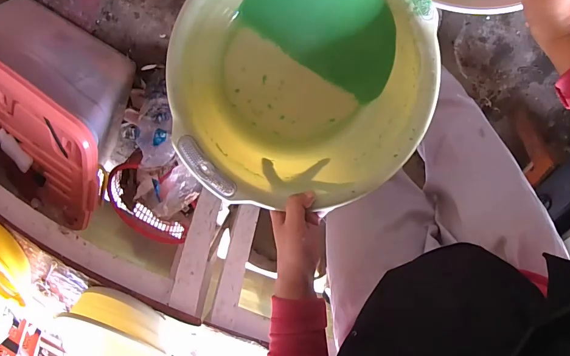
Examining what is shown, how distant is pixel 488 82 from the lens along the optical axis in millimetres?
971

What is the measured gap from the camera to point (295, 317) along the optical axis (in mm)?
419

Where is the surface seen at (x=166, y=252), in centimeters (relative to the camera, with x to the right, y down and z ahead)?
(-46.9, 28.8, 139.3)

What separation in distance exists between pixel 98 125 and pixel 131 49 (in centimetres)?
34.7

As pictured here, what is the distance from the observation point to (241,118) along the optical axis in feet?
1.62

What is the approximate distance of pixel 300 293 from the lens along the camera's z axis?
1.372 ft

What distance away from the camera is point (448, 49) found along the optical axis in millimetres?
944

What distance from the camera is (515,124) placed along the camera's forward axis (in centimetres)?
96.6

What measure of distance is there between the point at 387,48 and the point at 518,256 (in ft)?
1.05

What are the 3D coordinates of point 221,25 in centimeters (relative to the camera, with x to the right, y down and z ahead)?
(-8.8, -18.5, 44.0)

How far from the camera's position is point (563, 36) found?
0.27 m

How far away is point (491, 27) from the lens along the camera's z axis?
860mm

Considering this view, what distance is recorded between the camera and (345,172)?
18.08 inches

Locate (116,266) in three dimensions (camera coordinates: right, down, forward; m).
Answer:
(-0.372, 0.192, 0.738)
